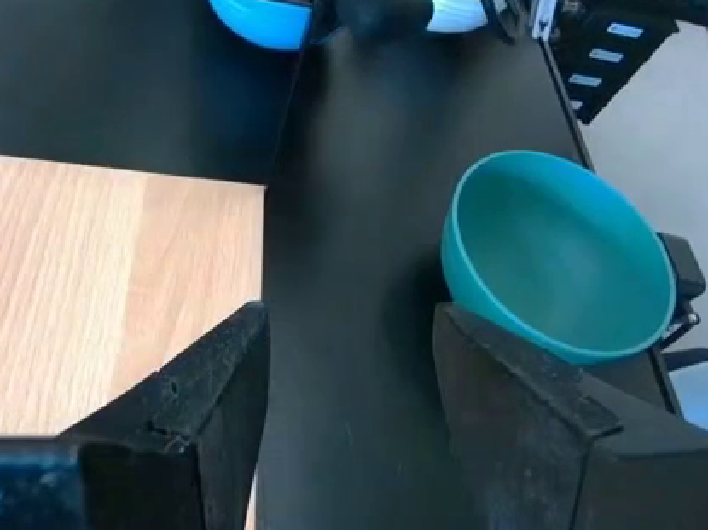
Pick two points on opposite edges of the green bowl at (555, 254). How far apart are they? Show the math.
True size ≈ 14.6 cm
Opposite edges: (453, 201), (671, 313)
Size in the image = √((671 − 453)² + (313 − 201)²) = 245 px
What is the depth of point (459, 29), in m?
0.54
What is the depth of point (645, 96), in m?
1.99
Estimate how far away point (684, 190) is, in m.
1.74
